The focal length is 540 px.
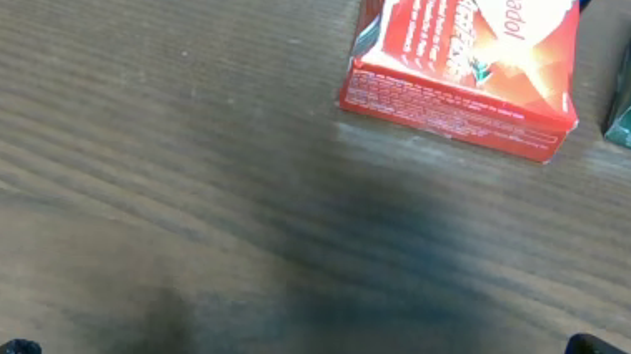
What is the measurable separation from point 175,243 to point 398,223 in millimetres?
82

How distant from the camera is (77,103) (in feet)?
0.70

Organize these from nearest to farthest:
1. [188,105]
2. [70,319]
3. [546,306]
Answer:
[70,319]
[546,306]
[188,105]

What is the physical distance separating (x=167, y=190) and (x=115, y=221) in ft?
0.07

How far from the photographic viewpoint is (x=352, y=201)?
0.20 meters

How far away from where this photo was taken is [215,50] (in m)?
0.23

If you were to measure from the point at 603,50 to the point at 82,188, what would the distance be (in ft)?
0.78

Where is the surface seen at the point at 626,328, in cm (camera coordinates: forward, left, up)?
(19.3, -10.9, -5.3)

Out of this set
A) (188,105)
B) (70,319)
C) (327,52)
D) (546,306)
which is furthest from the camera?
(327,52)

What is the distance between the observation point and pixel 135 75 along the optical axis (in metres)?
0.22

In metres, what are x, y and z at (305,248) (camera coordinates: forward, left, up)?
(0.194, 0.004, -0.026)

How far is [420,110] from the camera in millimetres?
211

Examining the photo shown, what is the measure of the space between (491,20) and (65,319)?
0.19m

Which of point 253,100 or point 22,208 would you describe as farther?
point 253,100

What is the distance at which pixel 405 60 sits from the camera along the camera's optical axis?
0.20 metres

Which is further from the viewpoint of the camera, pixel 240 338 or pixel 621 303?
pixel 621 303

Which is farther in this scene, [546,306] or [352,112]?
[352,112]

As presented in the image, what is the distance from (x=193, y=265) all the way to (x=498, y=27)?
14.5 cm

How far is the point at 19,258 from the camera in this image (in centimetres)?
18.1

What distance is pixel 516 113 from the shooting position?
0.659 feet

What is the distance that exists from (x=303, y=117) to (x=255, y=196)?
0.135 feet

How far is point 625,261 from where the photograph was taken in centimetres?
20.6

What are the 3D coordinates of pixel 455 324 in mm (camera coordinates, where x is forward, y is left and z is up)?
(187, -48, -51)
